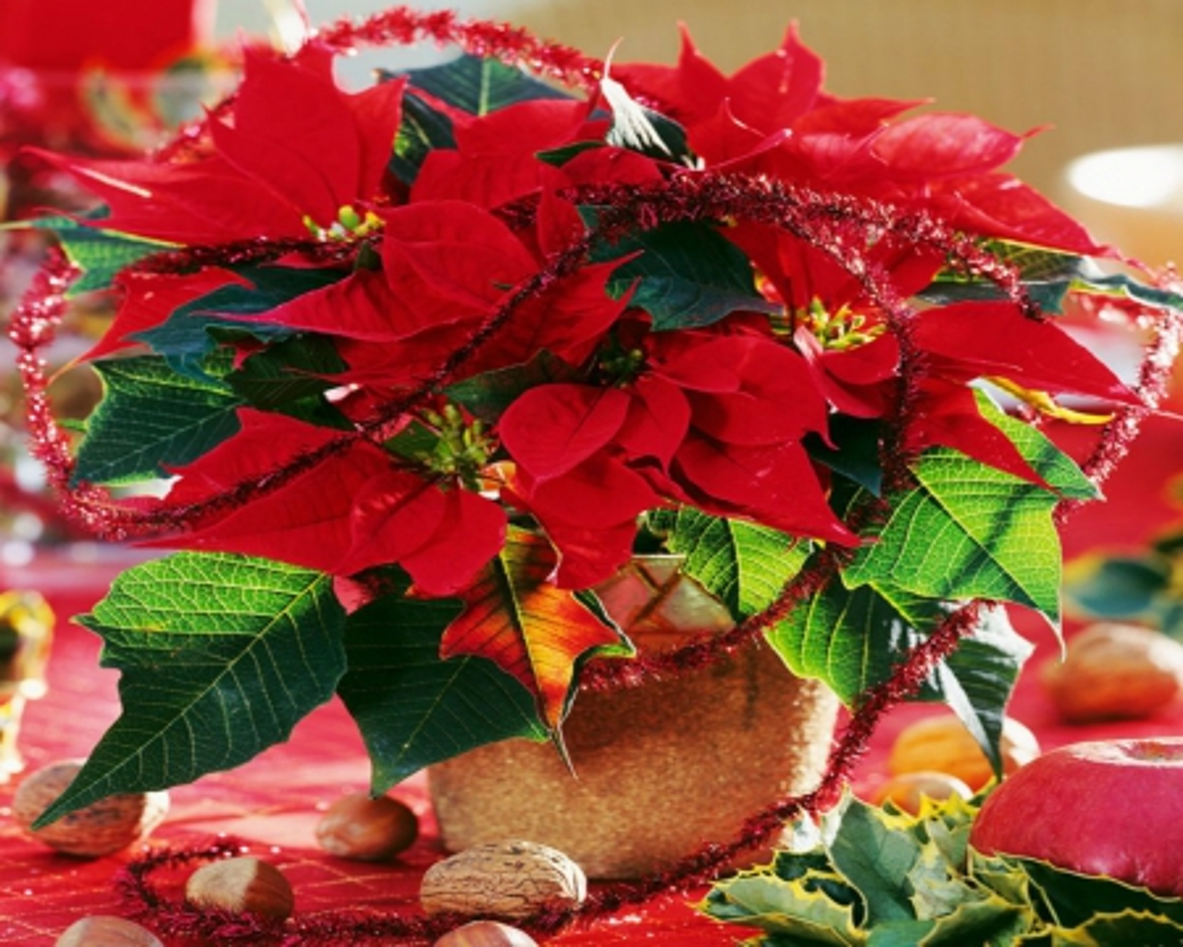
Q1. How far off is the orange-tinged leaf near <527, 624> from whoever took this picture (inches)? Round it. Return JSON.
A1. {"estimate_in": 28}

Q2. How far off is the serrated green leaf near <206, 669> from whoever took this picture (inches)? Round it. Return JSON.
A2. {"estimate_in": 28}

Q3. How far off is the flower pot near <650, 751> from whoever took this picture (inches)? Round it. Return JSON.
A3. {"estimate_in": 30}

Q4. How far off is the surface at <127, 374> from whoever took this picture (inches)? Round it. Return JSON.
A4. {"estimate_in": 30}

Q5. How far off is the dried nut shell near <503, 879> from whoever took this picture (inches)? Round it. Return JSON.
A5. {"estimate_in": 28}

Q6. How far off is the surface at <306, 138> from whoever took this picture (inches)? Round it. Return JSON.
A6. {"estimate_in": 30}

